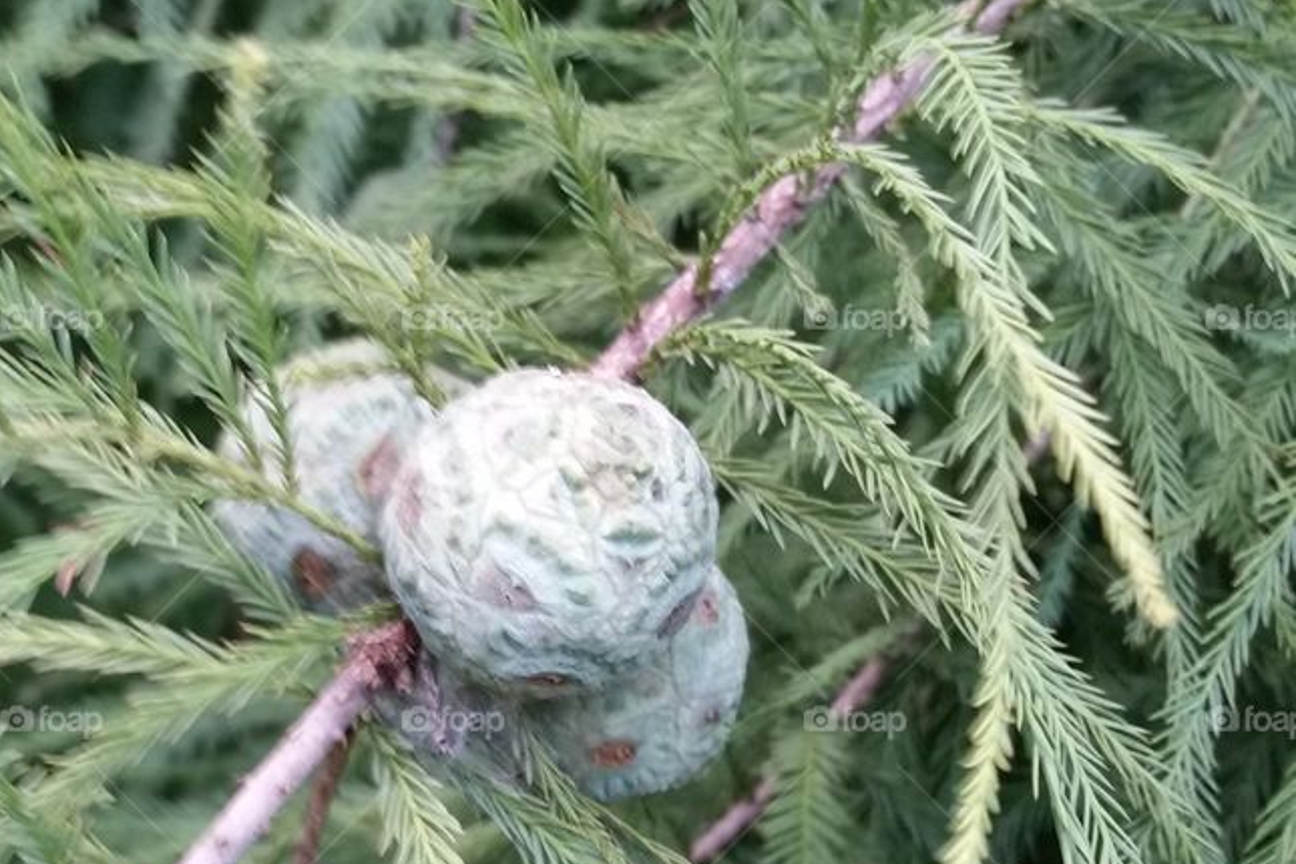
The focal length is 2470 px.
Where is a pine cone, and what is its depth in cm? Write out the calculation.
Location: (549, 529)
Endpoints: (404, 605), (698, 449)
Size in the image = √((698 − 404)² + (605 − 449)²) = 333 px
Real size ≈ 2.4 cm
Distance = focal length × real size ÷ size in the image = 2470 × 2.4 ÷ 333 = 17.8 cm
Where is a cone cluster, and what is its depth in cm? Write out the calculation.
Location: (513, 557)
Endpoints: (282, 392), (734, 716)
Size in the image = √((734 − 282)² + (716 − 392)²) = 556 px
Real size ≈ 4.2 cm
Distance = focal length × real size ÷ size in the image = 2470 × 4.2 ÷ 556 = 18.7 cm
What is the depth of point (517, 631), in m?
0.18
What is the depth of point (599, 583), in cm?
17.8
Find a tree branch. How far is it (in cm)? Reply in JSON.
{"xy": [613, 364], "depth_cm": 20.6}
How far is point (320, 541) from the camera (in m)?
0.20
